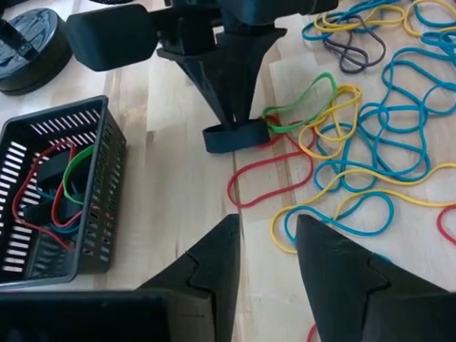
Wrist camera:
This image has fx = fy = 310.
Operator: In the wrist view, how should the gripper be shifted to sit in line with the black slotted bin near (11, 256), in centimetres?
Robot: left: 20.7 cm, then down: 10.1 cm
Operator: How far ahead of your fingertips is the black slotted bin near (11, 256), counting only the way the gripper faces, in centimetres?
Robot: 12.4 cm
